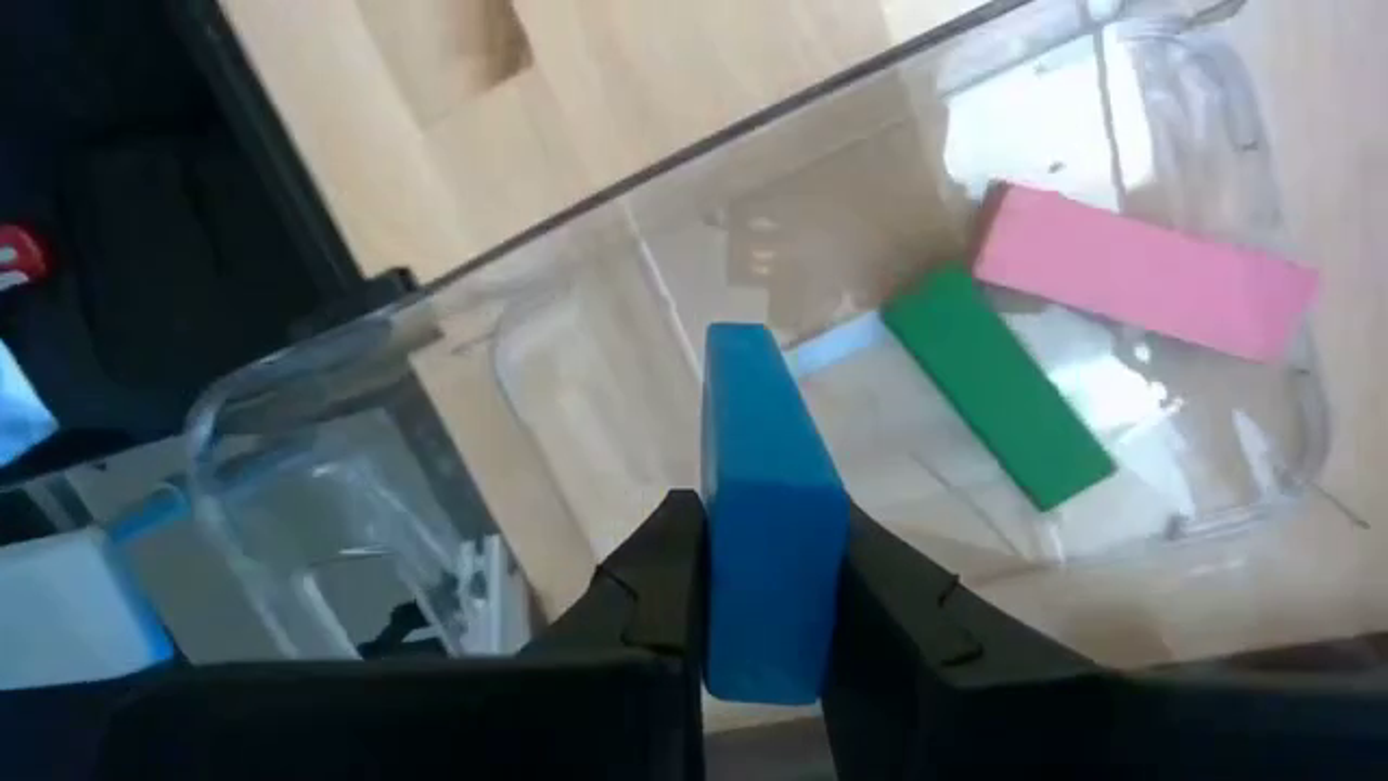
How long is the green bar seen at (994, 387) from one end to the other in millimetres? It measures roughly 75 mm.
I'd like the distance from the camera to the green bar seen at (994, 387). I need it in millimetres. It's 191 mm away.
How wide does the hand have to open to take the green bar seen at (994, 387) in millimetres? I'd put it at 24 mm.
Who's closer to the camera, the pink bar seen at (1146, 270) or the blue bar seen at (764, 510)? It's the blue bar.
